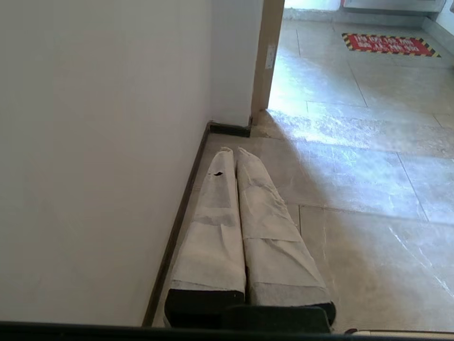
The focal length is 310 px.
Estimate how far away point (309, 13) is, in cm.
263.8
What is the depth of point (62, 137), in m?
0.305
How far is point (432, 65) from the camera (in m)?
1.964
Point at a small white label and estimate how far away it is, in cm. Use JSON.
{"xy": [271, 46], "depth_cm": 123.9}
